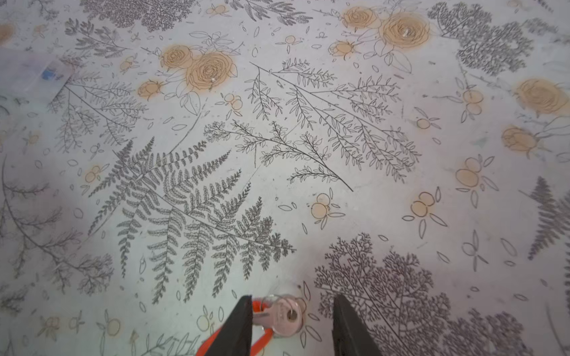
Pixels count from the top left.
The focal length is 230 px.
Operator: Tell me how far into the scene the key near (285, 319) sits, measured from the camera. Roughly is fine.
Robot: 12 centimeters
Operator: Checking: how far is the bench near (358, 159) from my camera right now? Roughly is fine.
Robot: 15 centimeters
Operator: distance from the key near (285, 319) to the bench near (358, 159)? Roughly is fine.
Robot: 10 centimeters
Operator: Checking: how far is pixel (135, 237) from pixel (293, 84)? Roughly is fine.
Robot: 16 centimeters
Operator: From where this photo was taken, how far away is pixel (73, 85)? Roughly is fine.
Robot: 22 centimeters
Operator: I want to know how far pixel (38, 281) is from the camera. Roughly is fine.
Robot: 16 centimeters
